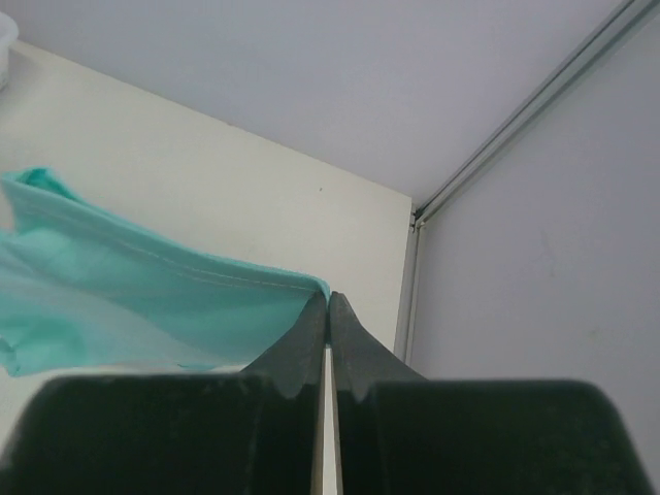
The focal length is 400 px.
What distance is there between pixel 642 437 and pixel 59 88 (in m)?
0.931

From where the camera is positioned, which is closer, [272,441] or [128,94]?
[272,441]

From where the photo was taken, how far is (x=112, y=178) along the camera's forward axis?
0.657m

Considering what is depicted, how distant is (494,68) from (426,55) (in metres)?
0.100

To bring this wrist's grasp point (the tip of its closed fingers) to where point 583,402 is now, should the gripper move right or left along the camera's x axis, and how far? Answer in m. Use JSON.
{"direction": "right", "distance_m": 0.021}

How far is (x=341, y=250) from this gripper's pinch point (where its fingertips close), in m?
0.605

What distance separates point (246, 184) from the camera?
2.446 ft

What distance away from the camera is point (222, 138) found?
77.3cm

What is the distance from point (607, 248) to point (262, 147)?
60.9 cm

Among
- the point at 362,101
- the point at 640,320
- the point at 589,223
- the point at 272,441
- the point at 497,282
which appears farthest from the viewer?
the point at 362,101

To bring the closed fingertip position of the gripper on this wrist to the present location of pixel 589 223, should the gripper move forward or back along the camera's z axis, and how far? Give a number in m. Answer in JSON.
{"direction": "forward", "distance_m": 0.283}

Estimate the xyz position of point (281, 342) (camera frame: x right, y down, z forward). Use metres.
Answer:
(-0.012, 0.022, 0.095)

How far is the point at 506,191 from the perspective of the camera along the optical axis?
600 millimetres

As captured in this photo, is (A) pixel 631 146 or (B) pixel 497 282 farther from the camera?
(B) pixel 497 282

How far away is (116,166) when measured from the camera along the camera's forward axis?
0.669 m

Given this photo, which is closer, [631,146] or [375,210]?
[631,146]

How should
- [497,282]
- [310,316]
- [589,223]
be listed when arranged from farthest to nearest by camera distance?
[497,282] → [589,223] → [310,316]

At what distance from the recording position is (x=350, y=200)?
0.816m

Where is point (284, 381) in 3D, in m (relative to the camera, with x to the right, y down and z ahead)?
(-0.009, 0.024, 0.071)

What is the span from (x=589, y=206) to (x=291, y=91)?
0.491m

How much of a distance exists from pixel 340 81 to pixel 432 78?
146mm

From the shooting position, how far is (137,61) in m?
0.703

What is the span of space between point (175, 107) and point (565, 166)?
2.208ft

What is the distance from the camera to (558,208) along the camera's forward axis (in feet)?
1.585

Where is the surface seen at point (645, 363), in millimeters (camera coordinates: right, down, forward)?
(259, 96, 329)

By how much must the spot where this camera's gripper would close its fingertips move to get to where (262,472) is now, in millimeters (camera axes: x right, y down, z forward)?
(-5, 2, -116)

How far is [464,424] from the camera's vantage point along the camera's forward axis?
0.030 meters
